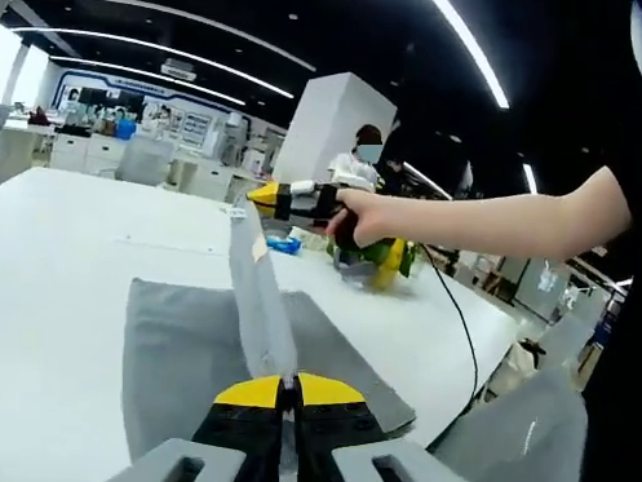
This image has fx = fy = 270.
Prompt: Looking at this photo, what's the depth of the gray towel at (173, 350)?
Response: 27.7 cm.

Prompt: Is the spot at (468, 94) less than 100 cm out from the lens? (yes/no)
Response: No.

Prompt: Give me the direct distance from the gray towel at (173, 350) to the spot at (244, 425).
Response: 27.4 cm.

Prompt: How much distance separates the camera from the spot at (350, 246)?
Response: 37.3 cm.

